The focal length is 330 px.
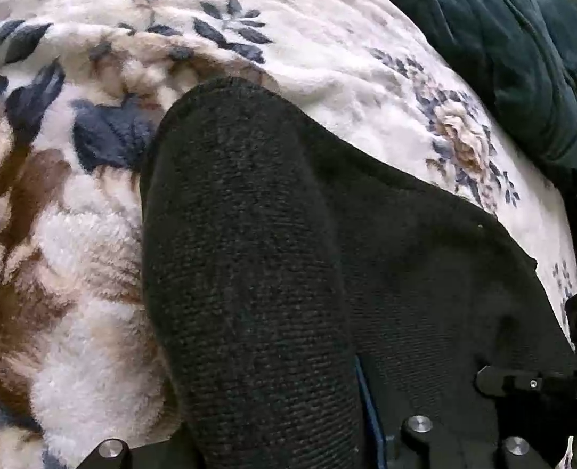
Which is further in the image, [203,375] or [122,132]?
[122,132]

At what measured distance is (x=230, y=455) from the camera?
0.189 ft

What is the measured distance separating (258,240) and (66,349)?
0.263 ft

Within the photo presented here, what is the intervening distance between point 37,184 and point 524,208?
450mm

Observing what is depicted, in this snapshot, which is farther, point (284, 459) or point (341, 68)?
point (341, 68)

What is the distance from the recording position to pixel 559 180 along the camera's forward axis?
46.7 cm

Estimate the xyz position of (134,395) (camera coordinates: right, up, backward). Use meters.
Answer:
(-0.055, -0.054, -0.095)

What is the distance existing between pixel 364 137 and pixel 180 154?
156mm

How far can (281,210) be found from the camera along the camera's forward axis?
0.263 feet

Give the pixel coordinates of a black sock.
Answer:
(249,245)

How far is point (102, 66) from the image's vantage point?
0.124 meters

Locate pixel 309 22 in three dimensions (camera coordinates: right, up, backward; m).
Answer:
(0.014, 0.182, -0.237)

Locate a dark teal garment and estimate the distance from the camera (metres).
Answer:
(510, 38), 0.315 metres

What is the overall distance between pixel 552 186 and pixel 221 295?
660 millimetres

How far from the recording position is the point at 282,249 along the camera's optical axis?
7.6 centimetres

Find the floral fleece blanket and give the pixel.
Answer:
[14,245]

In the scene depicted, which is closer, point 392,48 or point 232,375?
point 232,375

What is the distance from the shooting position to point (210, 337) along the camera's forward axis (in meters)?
0.066

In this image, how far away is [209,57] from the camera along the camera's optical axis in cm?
15.4

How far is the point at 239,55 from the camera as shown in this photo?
6.66 inches
